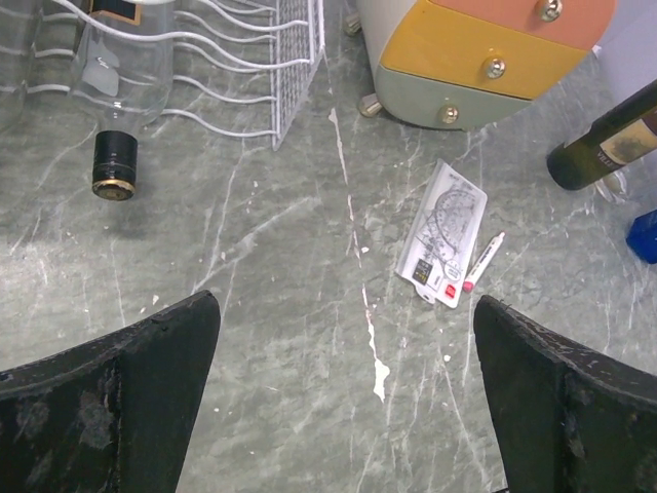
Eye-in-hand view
[request] depth from camera for point [197, 381]
No need to be exact. Don't use digits.
[reply] thirteen centimetres
[request] Work out how much farther point [206, 25] lies from the camera than point [129, 150] does. No need to be exact. Don't use digits.
[reply] thirteen centimetres
[request] How far away from the viewer does point [27, 289] sit? No need to be exact. Don't use digits.
[reply] thirty-four centimetres
[request] Depth of point [504, 51] from the viewer? No need to be exact. Don't use digits.
[reply] forty-three centimetres
[request] How far is point [401, 417] from where the picture was taken? No need to be exact. Don't use digits.
[reply] forty-one centimetres
[request] How far from the camera would you say point [265, 425] is? No need to be exact. Don't use digits.
[reply] thirty-seven centimetres
